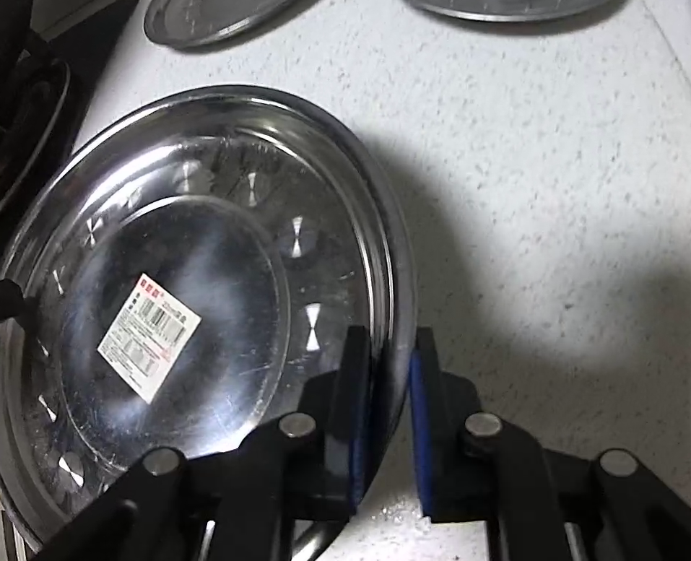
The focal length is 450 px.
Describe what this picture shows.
A black gripper has its jaws around the rim of a shiny round metal tray with a white sticker, above a speckled light surface with two more metal items at the top edge.
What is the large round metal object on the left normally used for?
It is normally used for holding or serving food.
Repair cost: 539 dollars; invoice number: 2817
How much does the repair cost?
The repair costs 539 dollars.
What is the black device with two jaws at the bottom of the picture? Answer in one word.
Gripper
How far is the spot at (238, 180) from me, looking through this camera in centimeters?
~16.2 centimetres
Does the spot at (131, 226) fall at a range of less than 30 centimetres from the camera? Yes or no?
yes
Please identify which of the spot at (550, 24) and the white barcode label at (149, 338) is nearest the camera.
the white barcode label at (149, 338)
